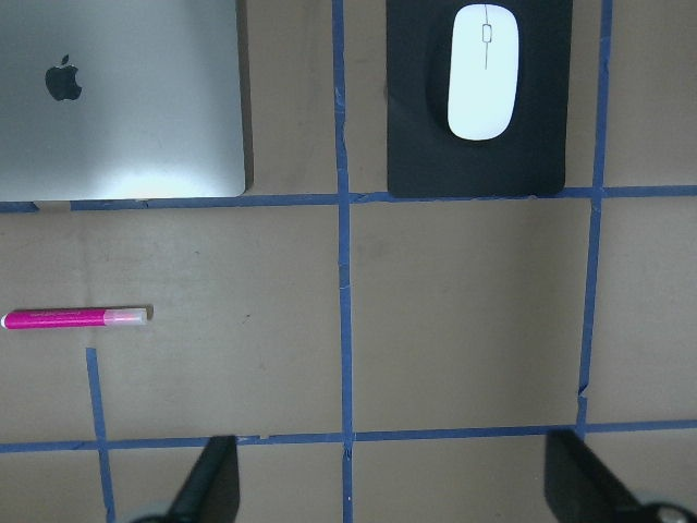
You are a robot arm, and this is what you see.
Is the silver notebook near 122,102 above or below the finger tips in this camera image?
above
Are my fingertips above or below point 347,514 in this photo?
above
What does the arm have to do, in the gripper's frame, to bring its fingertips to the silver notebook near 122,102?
0.213 m left; 0.170 m up; 0.297 m forward
